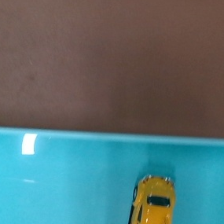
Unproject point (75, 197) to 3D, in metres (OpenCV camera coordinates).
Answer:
(-0.041, 0.096, 0.339)

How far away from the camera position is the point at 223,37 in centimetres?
35.1

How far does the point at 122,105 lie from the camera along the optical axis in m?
0.342

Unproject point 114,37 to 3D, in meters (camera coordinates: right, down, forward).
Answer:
(0.004, -0.080, 0.340)

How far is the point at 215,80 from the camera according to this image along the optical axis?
1.152ft

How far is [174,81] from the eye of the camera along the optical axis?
347 mm

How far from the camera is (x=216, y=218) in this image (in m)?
0.357

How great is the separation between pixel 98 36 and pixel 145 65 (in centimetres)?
6.0

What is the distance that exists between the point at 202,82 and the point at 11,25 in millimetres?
215

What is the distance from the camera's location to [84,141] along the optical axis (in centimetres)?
33.8

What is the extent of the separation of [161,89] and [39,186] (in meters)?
0.173

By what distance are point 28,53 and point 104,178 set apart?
156 mm

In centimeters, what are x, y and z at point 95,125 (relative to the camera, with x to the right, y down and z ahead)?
(-1.7, 1.5, 34.0)

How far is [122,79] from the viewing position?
0.342m

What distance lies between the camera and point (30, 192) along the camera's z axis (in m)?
0.335

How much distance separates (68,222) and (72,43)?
0.197m

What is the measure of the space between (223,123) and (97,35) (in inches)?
6.96

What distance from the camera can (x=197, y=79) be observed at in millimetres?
349
